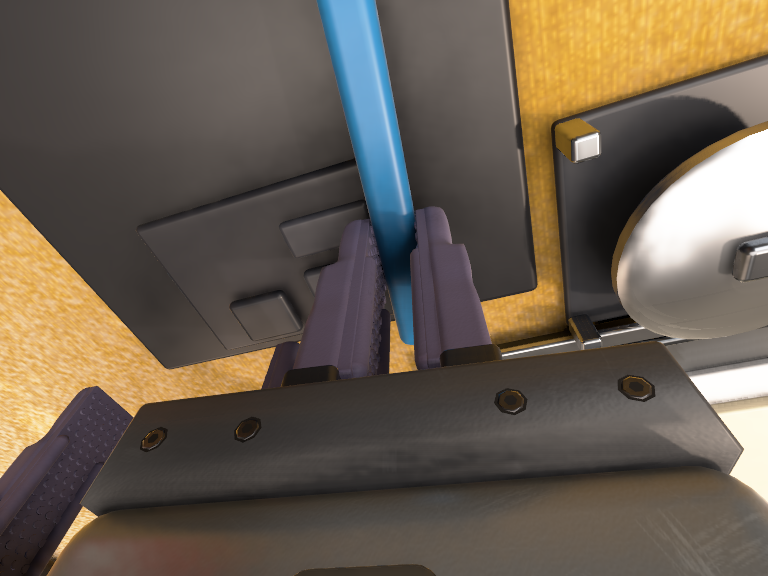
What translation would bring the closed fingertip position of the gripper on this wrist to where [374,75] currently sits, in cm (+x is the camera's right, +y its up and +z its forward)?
(-0.9, 4.5, -3.9)

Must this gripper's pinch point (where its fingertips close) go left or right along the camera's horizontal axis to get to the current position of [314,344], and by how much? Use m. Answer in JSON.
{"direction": "left", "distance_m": 0.023}

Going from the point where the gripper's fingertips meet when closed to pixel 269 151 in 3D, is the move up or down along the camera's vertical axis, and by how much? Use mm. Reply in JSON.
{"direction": "up", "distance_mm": 38}

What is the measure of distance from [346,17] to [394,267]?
0.08m

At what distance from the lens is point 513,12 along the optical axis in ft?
0.44

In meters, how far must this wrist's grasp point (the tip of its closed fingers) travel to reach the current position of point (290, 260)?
0.06

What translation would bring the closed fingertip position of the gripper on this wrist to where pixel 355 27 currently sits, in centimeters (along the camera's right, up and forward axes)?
(-1.4, 5.5, -4.5)

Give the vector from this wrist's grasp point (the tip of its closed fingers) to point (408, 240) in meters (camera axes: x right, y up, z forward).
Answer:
(0.003, 0.001, -0.011)

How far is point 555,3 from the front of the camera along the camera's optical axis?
132 millimetres

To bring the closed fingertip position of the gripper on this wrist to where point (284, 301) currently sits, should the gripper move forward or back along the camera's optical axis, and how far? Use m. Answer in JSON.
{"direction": "forward", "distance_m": 0.035}

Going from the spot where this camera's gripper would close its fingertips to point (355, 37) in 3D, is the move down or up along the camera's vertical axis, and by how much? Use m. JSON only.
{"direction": "up", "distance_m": 0.053}

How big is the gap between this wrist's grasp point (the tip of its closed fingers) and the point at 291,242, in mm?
48

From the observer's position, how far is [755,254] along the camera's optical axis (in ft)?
0.43

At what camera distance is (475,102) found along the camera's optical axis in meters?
0.14

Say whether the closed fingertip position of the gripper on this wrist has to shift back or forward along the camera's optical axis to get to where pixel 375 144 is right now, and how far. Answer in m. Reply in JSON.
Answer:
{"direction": "back", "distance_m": 0.029}

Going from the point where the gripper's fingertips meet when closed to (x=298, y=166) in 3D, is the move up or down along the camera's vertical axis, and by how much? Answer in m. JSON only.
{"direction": "up", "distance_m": 0.033}

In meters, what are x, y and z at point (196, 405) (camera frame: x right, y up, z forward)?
(-0.035, -0.022, 0.073)

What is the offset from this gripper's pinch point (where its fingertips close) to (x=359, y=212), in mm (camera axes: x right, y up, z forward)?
(-16, 14, 6)
